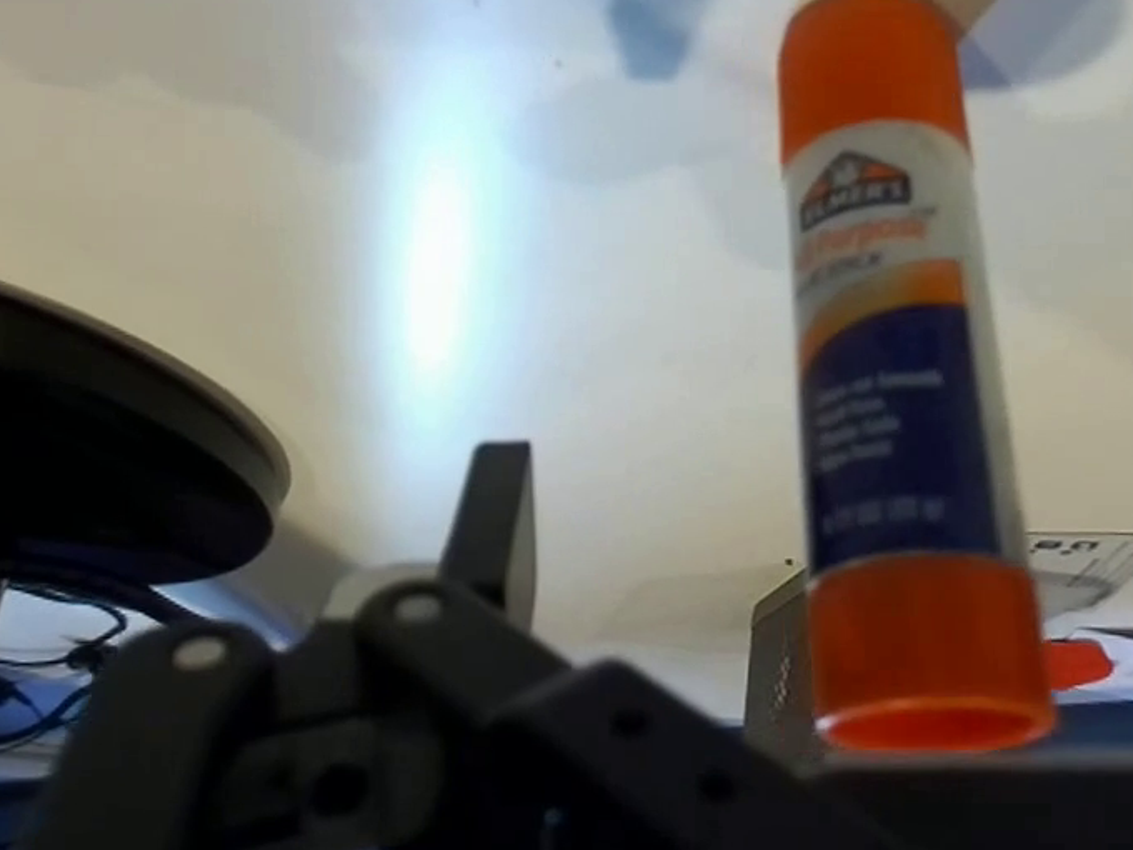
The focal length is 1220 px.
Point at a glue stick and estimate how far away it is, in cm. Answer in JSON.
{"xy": [925, 605], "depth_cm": 13.8}
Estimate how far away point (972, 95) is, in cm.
19.8
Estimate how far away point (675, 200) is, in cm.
22.5
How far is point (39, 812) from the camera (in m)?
0.090
